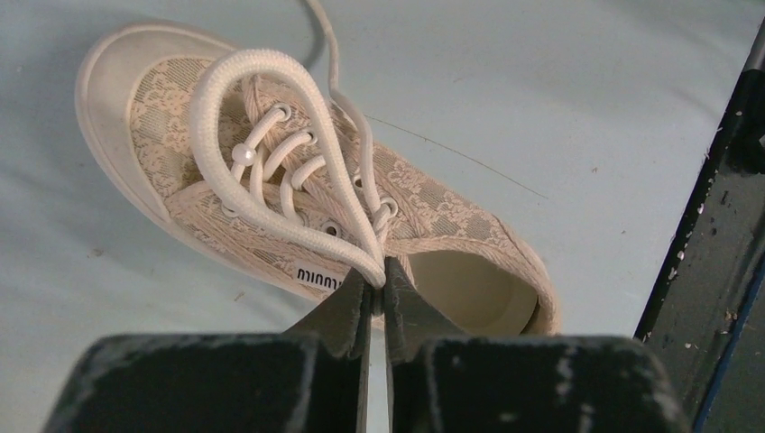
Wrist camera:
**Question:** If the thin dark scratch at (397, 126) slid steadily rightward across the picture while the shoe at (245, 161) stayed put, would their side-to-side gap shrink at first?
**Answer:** no

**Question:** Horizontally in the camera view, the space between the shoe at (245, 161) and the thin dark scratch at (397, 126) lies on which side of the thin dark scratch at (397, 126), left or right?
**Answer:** left

